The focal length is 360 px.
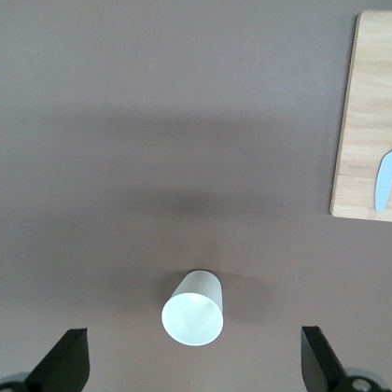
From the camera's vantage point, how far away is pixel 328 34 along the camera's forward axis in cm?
40.9

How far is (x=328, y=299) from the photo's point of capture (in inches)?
19.40

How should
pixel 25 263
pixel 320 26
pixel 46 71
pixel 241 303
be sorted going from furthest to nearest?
1. pixel 25 263
2. pixel 241 303
3. pixel 46 71
4. pixel 320 26

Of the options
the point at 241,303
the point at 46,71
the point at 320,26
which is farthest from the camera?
the point at 241,303

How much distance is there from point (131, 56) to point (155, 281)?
307mm

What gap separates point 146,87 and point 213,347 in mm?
387

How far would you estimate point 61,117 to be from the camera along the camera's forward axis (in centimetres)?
48.8

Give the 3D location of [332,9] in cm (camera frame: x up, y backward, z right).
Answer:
(21.3, -40.2, 15.6)

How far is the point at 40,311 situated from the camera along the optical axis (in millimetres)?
576

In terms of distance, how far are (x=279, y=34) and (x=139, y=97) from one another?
187 millimetres

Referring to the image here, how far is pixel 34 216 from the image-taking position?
0.533 meters

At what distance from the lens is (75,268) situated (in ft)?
1.788

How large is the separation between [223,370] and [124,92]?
433 millimetres

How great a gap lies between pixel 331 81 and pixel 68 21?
1.079 feet

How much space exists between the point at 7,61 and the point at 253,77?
0.316m

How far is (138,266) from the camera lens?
1.731 feet

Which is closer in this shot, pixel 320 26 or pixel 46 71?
pixel 320 26

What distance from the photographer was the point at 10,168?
51.9 centimetres

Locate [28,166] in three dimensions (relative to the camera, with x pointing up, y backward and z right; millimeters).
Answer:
(41, -514, -231)

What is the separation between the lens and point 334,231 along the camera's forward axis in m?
0.467

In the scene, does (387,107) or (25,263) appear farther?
(25,263)

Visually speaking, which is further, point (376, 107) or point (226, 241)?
point (226, 241)

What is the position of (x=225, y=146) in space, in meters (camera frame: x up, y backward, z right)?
(0.064, -0.462, 0.038)
